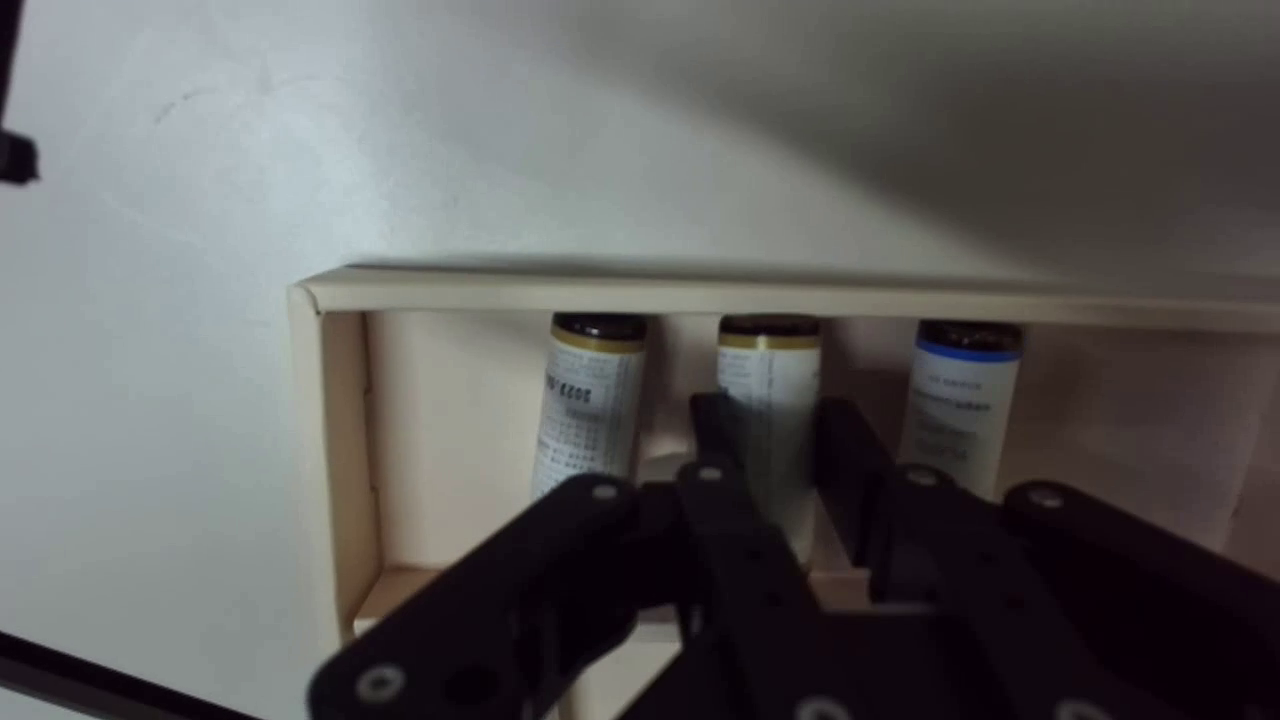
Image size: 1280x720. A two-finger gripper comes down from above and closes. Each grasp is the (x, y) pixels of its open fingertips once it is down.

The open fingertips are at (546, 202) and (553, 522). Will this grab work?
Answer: Yes

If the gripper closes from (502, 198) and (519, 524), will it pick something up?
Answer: Yes

